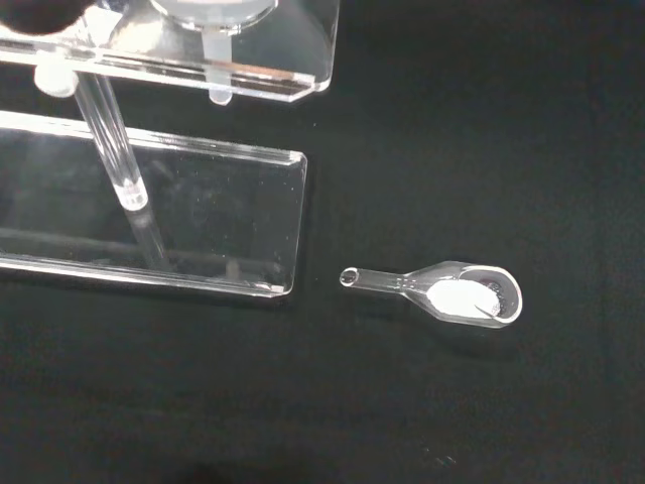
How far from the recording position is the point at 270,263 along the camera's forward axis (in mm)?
366

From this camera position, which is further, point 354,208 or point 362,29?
point 362,29

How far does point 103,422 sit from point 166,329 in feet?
0.188

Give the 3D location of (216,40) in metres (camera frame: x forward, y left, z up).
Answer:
(0.198, 0.035, 0.065)

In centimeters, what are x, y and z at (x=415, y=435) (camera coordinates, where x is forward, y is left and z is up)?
(33.9, -4.9, -10.5)

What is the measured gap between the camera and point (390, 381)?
1.142 feet

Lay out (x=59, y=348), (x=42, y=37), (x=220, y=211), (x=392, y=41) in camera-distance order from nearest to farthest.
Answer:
(x=42, y=37), (x=59, y=348), (x=220, y=211), (x=392, y=41)

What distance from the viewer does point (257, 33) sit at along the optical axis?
0.658 ft

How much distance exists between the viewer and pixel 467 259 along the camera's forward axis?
1.255ft

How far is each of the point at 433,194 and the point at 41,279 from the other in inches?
9.44

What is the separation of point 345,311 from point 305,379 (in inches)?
1.81

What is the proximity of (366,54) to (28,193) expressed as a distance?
0.238 metres

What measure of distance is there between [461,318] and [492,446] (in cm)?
7.2

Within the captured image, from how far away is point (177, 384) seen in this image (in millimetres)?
334

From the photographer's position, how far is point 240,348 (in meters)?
0.345

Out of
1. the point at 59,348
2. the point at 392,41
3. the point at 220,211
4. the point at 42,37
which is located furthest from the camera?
the point at 392,41

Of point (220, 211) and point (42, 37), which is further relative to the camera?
point (220, 211)

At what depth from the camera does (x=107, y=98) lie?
0.911 feet

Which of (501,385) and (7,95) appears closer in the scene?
(501,385)

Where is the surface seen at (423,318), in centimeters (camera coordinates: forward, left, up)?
(36.4, -5.8, -4.4)

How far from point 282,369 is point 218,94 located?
158mm

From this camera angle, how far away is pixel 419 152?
40.9 cm

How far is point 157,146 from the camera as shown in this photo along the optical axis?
0.387 m
